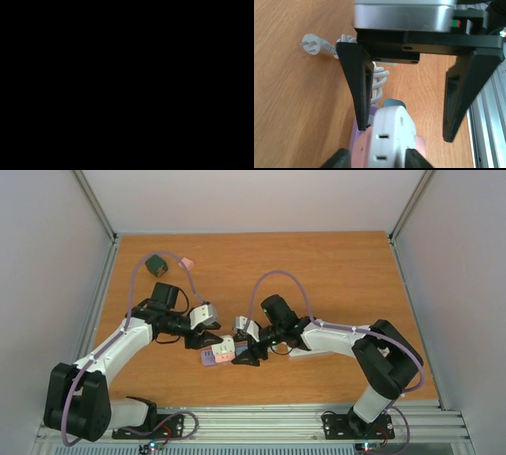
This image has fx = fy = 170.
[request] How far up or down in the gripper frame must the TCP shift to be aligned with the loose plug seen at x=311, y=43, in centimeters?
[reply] 4 cm up
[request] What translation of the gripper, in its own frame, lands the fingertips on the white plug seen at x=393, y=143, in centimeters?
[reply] 1 cm to the right, 0 cm up, 1 cm forward
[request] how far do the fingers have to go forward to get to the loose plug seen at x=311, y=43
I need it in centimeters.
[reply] ~21 cm
